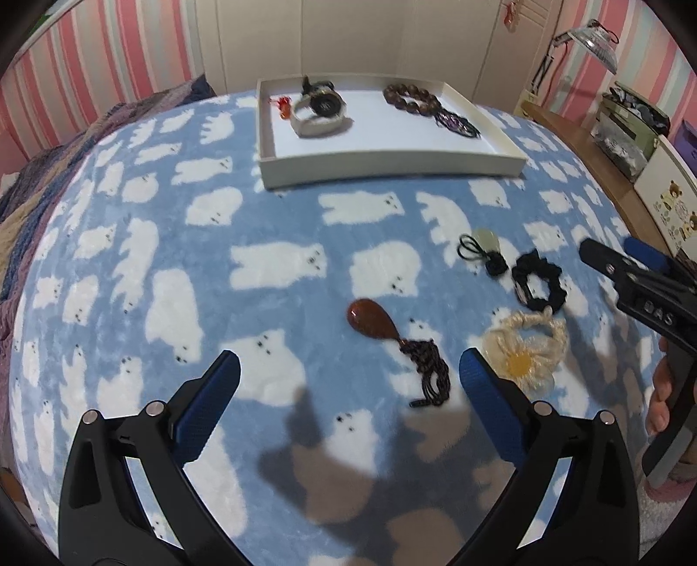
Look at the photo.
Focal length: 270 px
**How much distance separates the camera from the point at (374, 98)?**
Its depth is about 0.358 m.

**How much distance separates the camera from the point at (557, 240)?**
Its depth is about 0.254 m.

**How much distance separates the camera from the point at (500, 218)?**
Its depth is about 0.256 m.

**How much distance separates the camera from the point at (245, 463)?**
Its depth is about 0.131 m.

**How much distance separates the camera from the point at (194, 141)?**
Its depth is about 0.274 m.

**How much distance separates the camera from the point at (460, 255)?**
Its depth is about 0.222 m.

